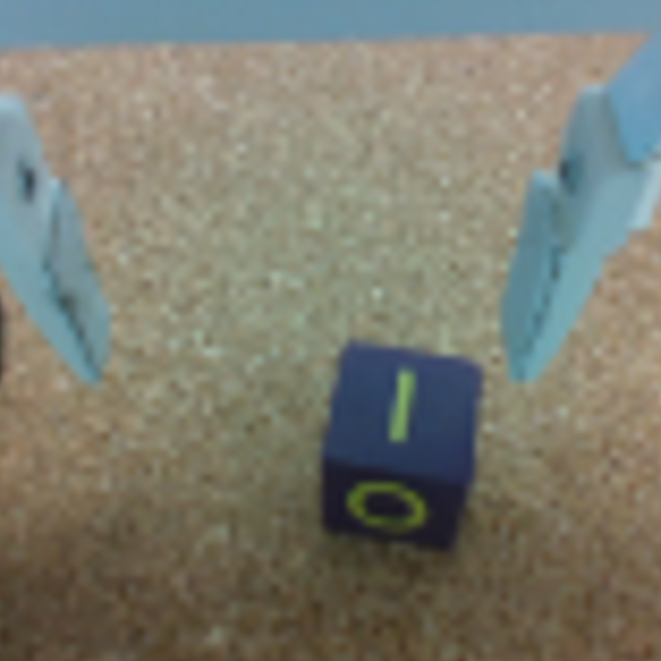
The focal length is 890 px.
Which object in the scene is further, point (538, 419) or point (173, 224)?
point (173, 224)

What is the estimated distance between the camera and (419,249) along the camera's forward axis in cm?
28.4

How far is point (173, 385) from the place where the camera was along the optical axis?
0.820 feet

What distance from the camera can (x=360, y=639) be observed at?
0.208m

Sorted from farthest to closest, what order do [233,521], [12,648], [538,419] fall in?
[538,419] > [233,521] > [12,648]

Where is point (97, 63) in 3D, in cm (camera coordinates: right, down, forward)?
(-8.8, -10.1, 33.8)

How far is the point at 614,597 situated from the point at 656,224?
132 mm

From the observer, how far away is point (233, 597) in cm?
21.3

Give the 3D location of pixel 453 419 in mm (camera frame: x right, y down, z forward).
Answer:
(28, 20, 202)

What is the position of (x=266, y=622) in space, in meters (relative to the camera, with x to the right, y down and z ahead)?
(-0.015, 0.068, 0.210)

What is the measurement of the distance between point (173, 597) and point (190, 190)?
139mm

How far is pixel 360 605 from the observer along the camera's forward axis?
0.213 m

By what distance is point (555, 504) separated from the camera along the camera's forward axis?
0.230 m

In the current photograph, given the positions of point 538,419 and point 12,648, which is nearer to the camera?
point 12,648

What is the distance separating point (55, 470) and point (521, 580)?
0.121m

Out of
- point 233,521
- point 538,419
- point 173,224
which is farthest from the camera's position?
point 173,224

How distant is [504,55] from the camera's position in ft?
1.143

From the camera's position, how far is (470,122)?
0.323 m

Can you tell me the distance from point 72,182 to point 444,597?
0.181 metres

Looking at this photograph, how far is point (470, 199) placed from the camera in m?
0.299

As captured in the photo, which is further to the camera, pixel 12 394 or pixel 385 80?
pixel 385 80

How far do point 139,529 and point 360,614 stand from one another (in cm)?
5.8

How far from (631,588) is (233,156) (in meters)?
0.186
